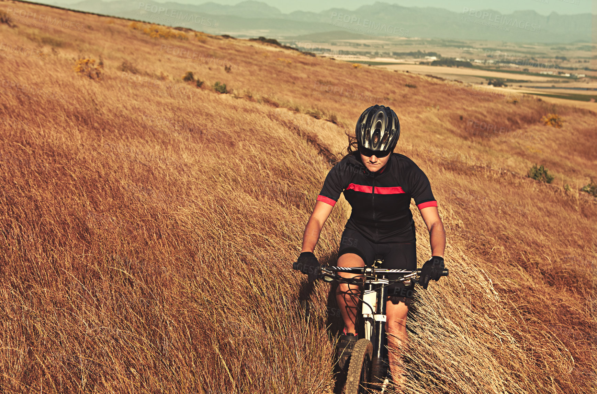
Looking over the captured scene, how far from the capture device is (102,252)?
321 cm

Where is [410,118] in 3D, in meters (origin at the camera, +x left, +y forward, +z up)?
(-6.43, 20.03, 4.50)

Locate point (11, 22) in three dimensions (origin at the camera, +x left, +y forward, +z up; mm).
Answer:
(18371, 22297, 11170)

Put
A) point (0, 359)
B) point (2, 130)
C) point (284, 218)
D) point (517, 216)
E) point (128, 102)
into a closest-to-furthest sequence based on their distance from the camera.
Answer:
point (0, 359) → point (284, 218) → point (2, 130) → point (517, 216) → point (128, 102)

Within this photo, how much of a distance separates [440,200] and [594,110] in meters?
49.7

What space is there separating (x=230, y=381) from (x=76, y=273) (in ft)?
5.46

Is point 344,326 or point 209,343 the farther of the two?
point 344,326

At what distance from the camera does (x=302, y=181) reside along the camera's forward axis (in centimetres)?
591

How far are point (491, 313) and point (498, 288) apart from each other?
0.96 meters

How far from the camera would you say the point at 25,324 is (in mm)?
2312

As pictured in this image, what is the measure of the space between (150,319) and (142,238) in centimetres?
121

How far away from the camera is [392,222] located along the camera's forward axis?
2824mm

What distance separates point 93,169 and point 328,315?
388cm

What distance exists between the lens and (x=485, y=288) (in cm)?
374

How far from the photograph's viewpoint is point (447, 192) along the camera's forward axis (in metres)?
7.36

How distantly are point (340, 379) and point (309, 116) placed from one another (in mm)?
12635

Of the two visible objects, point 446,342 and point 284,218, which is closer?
point 446,342

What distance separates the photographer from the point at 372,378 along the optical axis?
2.52m

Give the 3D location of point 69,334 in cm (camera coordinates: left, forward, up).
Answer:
(151, 230, -91)

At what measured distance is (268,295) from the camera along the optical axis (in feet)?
9.85

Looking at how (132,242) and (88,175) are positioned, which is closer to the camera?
(132,242)

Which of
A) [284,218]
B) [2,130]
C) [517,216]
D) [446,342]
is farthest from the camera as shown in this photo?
[517,216]

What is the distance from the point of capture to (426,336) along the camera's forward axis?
2.73 m
